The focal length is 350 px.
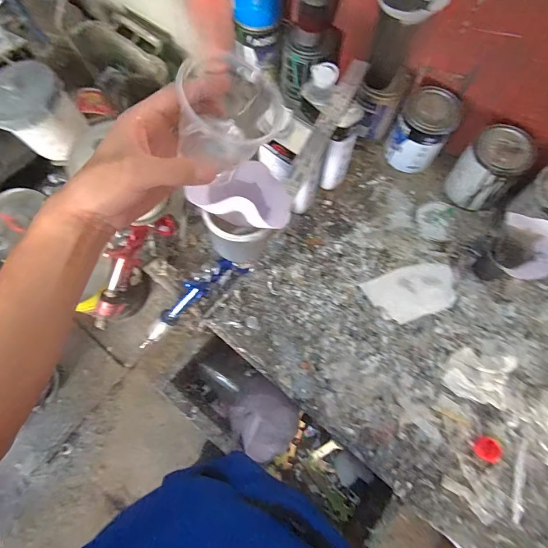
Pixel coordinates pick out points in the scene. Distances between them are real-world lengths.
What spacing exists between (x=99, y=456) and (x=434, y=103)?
1.584 metres

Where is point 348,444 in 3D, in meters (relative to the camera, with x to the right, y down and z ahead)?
(0.126, 0.287, 0.586)

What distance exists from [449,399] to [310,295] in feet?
0.979

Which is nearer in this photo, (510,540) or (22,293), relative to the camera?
(22,293)

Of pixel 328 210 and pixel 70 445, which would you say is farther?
pixel 70 445

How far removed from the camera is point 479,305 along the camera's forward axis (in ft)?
2.185

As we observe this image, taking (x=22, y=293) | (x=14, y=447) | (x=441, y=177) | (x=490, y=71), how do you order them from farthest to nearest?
(x=14, y=447)
(x=441, y=177)
(x=490, y=71)
(x=22, y=293)

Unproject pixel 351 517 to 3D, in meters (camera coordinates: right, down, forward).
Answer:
(0.157, 0.496, 0.709)

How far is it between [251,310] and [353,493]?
17.75 inches

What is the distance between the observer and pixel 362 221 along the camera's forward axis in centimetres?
72.4

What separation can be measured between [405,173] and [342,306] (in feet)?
1.122

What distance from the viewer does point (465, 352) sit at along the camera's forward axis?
2.023ft

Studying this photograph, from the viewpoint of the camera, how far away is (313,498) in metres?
0.738

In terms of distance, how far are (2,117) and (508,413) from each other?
2.911 feet

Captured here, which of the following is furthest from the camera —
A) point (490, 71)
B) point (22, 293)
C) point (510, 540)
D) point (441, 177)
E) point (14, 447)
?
point (14, 447)

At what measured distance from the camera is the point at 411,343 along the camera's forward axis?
627 millimetres

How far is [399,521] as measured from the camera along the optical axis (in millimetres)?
1227

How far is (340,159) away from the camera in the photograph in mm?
672

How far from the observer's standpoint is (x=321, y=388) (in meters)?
0.607

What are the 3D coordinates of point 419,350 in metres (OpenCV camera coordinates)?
(0.260, 0.137, 0.622)

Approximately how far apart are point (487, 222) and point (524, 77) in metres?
0.263

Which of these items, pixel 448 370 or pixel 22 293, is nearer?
pixel 22 293

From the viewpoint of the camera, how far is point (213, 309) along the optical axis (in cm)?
65.7
